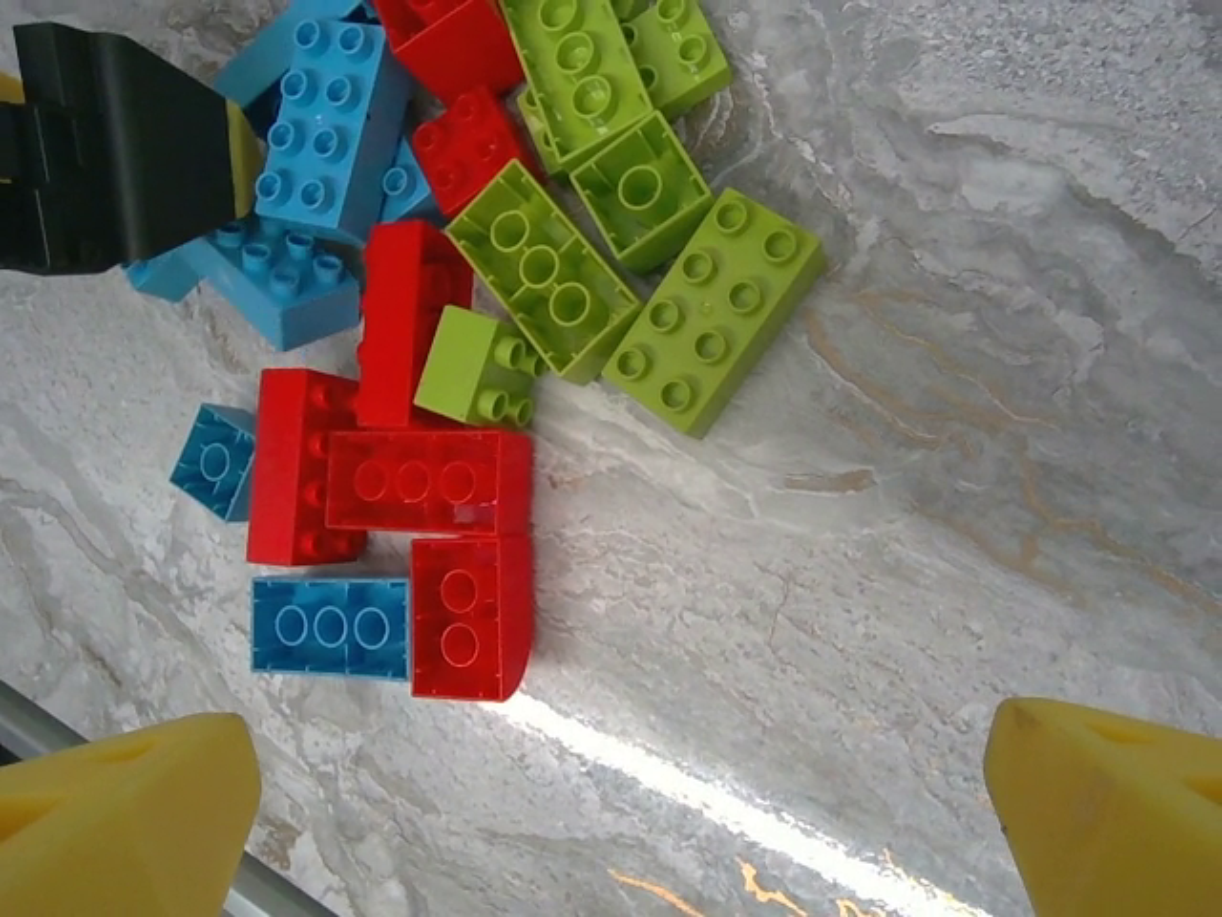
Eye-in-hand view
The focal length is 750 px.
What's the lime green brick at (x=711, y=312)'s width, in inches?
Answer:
1.4 inches
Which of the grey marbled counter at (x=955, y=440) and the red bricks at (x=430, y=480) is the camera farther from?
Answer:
The red bricks
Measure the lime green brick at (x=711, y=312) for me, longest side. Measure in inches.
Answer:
2.5 inches
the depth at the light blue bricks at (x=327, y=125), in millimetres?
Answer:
230 millimetres
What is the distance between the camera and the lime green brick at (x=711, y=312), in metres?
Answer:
0.206 metres
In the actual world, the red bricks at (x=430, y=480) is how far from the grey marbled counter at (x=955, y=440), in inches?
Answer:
6.0 inches
